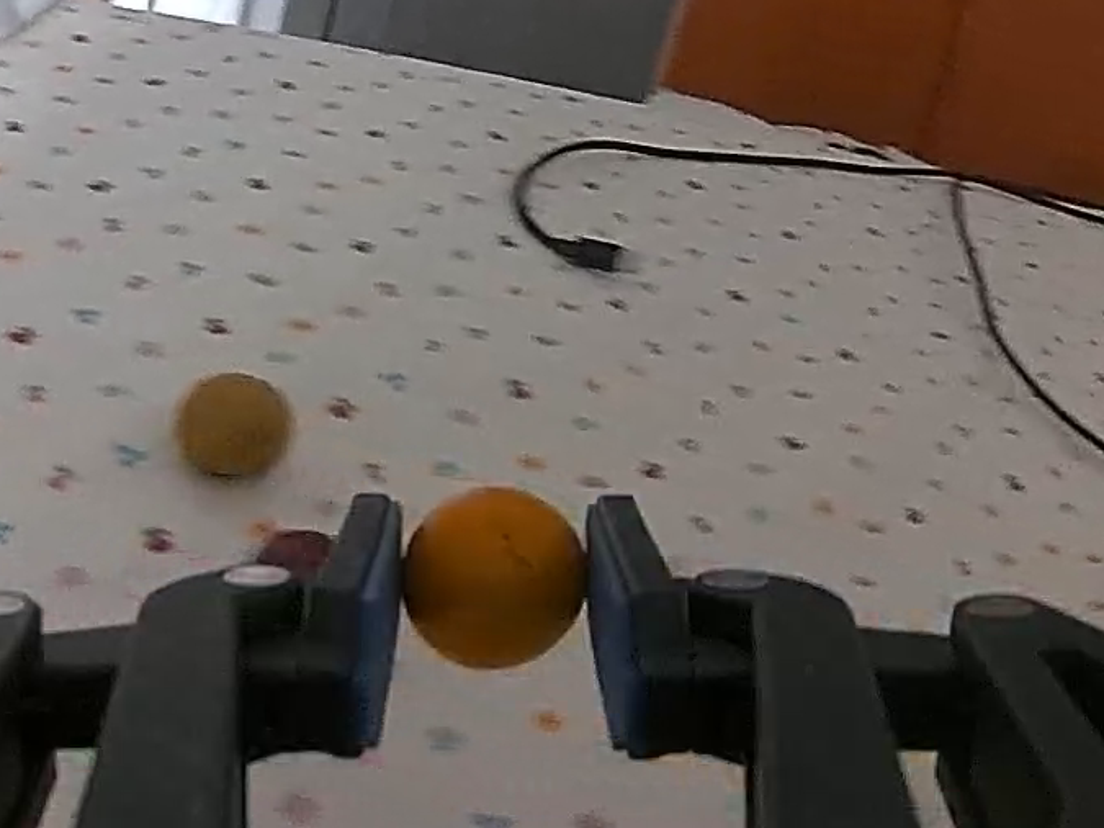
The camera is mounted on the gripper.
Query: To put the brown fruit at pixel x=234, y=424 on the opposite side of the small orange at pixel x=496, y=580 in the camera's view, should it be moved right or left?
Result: Right
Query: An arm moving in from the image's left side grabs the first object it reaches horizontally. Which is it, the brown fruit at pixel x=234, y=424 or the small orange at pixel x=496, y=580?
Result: The brown fruit
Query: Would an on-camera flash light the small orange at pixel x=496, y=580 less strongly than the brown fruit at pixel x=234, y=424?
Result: No
